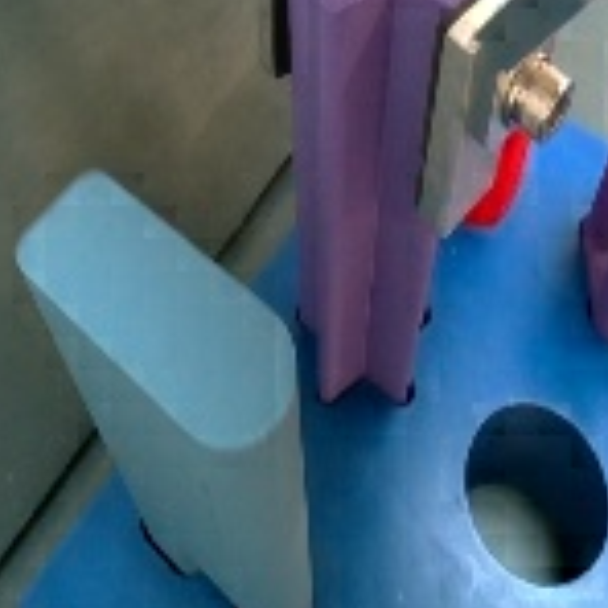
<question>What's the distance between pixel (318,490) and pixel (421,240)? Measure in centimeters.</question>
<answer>Straight line: 7.0 cm.</answer>
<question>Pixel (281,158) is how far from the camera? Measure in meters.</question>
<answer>0.310 m or so.</answer>
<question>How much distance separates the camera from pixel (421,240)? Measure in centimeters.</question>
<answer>About 15.4 cm from the camera.</answer>
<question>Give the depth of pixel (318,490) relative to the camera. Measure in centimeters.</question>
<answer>Its depth is about 19.3 cm.</answer>
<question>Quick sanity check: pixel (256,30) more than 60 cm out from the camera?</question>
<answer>no</answer>
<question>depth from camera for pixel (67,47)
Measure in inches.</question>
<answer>The camera is 9.8 in from pixel (67,47).</answer>
